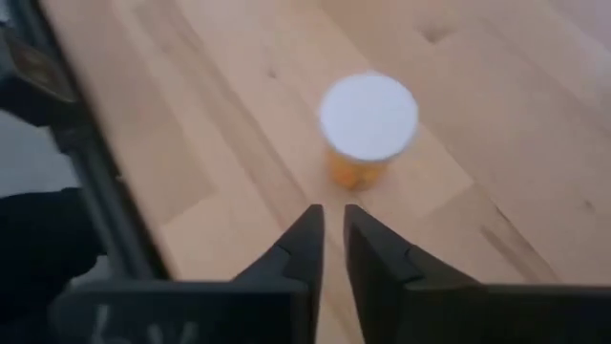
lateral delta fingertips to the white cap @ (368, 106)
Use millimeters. right 19
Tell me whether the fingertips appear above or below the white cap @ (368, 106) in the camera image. below
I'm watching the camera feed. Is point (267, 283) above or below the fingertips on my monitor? below
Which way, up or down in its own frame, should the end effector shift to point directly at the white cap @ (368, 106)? up
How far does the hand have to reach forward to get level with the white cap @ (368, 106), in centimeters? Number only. 5
